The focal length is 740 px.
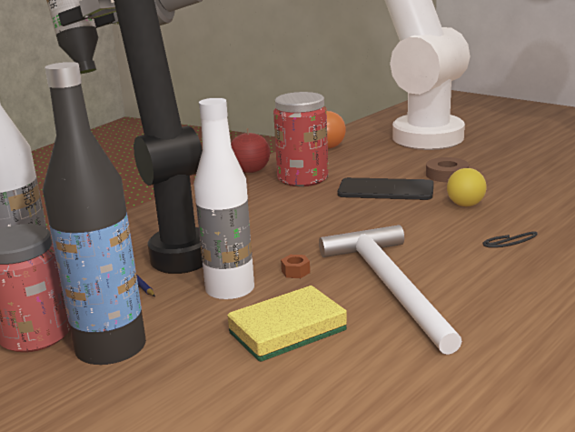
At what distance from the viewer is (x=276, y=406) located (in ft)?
2.252

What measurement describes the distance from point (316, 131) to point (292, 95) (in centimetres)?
8.1

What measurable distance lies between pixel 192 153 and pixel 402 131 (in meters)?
0.566

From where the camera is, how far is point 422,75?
1308 millimetres

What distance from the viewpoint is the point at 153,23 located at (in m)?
0.884

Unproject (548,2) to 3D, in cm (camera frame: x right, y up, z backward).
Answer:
(53.4, 43.7, -153.2)

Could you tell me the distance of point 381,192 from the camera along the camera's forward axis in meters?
1.149

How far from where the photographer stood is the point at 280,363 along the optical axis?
752mm

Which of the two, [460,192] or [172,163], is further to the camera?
[460,192]

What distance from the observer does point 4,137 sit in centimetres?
81.4

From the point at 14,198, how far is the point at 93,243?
0.173 metres

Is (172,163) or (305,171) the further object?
(305,171)

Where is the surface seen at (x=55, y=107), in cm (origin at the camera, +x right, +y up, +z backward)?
(-21.3, 9.9, -68.5)

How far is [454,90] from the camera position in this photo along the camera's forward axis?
1742mm

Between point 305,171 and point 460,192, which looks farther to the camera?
point 305,171

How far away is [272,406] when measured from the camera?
27.04 inches

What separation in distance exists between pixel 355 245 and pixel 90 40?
0.506 metres
